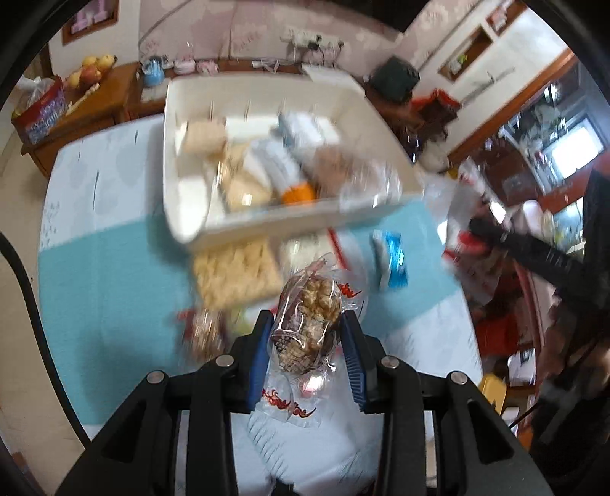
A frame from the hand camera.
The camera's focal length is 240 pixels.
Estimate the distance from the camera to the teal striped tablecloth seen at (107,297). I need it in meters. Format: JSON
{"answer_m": 0.197}
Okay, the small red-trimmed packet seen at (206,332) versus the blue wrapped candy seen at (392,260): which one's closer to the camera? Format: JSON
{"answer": "small red-trimmed packet"}
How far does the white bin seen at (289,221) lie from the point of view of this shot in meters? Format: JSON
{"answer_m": 0.224}
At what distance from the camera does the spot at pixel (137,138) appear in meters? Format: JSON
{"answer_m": 0.264}
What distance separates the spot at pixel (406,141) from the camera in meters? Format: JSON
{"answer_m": 1.182}
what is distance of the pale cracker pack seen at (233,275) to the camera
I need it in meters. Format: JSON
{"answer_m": 0.229}
